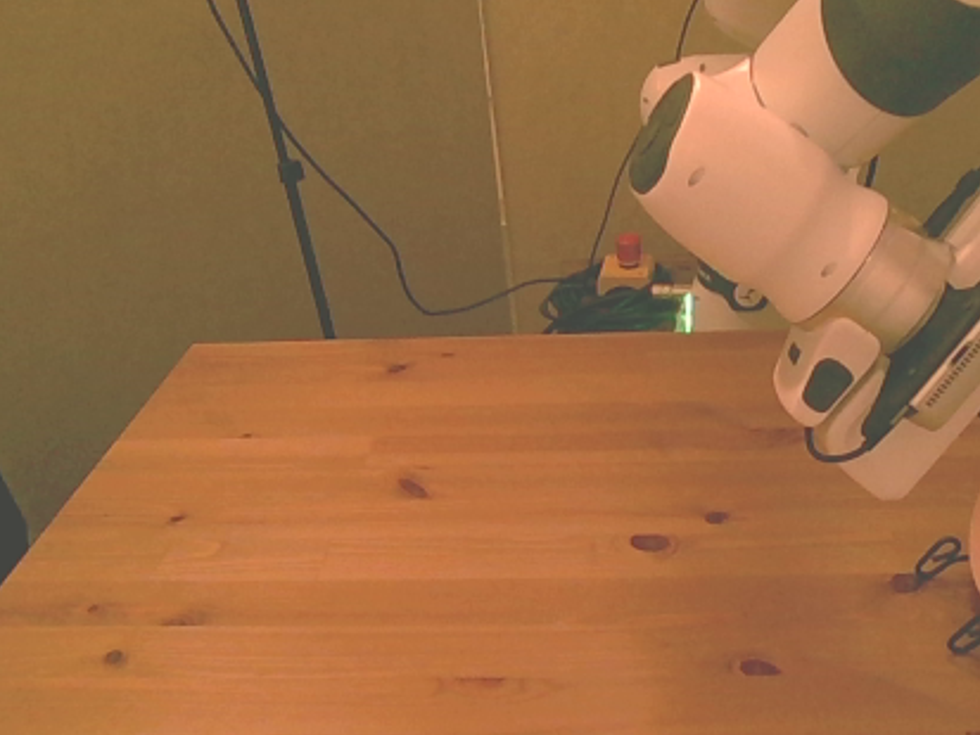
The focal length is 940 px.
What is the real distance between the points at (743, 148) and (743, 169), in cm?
1.1
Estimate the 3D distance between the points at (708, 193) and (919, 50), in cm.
12.4
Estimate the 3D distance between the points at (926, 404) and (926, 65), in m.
0.191
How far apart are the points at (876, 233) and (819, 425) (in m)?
0.113
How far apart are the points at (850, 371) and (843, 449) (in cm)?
5.4
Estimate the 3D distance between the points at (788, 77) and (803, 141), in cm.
4.2
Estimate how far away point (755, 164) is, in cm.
48.8
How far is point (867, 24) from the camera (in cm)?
46.9
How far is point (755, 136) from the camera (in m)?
0.491
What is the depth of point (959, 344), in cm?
54.3
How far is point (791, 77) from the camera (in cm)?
52.0
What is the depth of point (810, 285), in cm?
51.2
